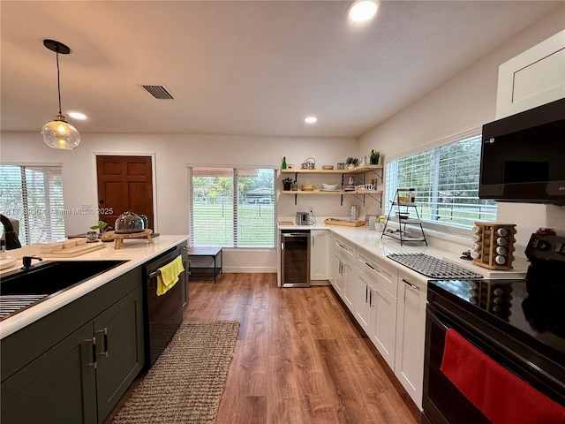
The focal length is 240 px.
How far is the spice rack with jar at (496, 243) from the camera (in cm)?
133.6
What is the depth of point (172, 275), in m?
2.055
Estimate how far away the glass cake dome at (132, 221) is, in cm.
205.5
